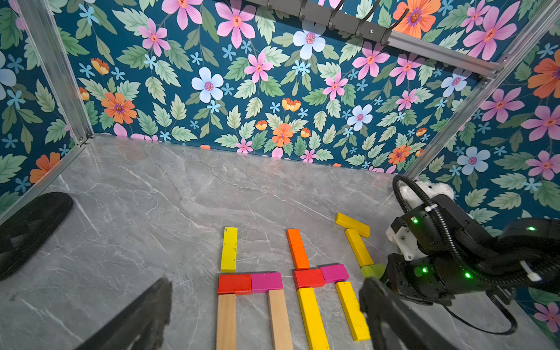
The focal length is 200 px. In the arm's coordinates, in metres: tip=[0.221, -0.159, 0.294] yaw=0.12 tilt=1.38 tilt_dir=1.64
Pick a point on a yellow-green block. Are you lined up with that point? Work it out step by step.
Yellow-green block: at (348, 300)
Where the gripper would land, going straight down: below the picture
Gap right in the picture ≈ 0.229 m
Gap up in the picture ≈ 0.115 m
Picture right, in the arm's axes = (cos(yaw), sin(yaw)) = (cos(0.12), sin(0.12)) = (0.993, 0.120)
Picture up, in the arm's axes = (-sin(yaw), cos(yaw)) = (-0.120, 0.993)
Move = gap right · picture right + gap up · picture up = 0.229 · (0.993, 0.120) + 0.115 · (-0.120, 0.993) = (0.214, 0.142) m
Target = tip + move = (0.221, -0.159) + (0.214, 0.142) = (0.435, -0.017) m
Length of the move = √(0.214² + 0.142²) = 0.257 m
Lined up (within 0.02 m)? 0.257 ≥ 0.02, so no
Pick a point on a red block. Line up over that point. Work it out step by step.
Red block: at (232, 283)
Where the gripper would land, going straight down: below the picture
Gap right in the picture ≈ 0.000 m
Gap up in the picture ≈ 0.122 m
Picture right, in the arm's axes = (cos(yaw), sin(yaw)) = (cos(0.12), sin(0.12)) = (0.993, 0.120)
Picture up, in the arm's axes = (-sin(yaw), cos(yaw)) = (-0.120, 0.993)
Move = gap right · picture right + gap up · picture up = 0.000 · (0.993, 0.120) + 0.122 · (-0.120, 0.993) = (-0.015, 0.121) m
Target = tip + move = (0.221, -0.159) + (-0.015, 0.121) = (0.206, -0.038) m
Length of the move = √((-0.015)² + 0.121²) = 0.122 m
Lined up before moving (within 0.02 m)? 0.122 ≥ 0.02, so no
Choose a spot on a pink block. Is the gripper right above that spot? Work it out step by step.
Pink block: at (265, 282)
Where the gripper would land, going straight down: below the picture
Gap right in the picture ≈ 0.061 m
Gap up in the picture ≈ 0.131 m
Picture right, in the arm's axes = (cos(yaw), sin(yaw)) = (cos(0.12), sin(0.12)) = (0.993, 0.120)
Picture up, in the arm's axes = (-sin(yaw), cos(yaw)) = (-0.120, 0.993)
Move = gap right · picture right + gap up · picture up = 0.061 · (0.993, 0.120) + 0.131 · (-0.120, 0.993) = (0.045, 0.137) m
Target = tip + move = (0.221, -0.159) + (0.045, 0.137) = (0.266, -0.022) m
Length of the move = √(0.045² + 0.137²) = 0.144 m
Lined up (within 0.02 m)? 0.144 ≥ 0.02, so no
